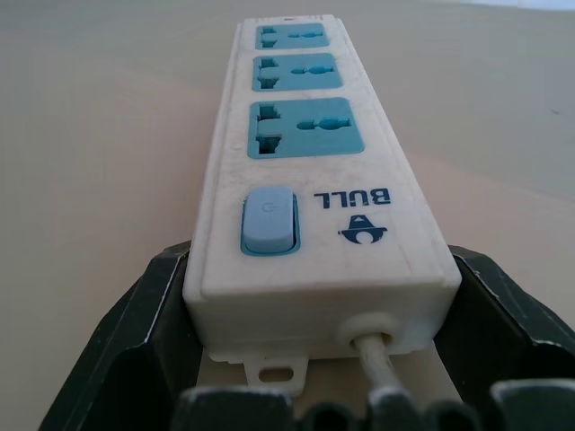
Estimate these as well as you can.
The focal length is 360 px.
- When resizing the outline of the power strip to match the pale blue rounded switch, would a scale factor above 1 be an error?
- yes
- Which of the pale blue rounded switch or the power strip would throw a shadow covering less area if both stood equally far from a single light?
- the pale blue rounded switch
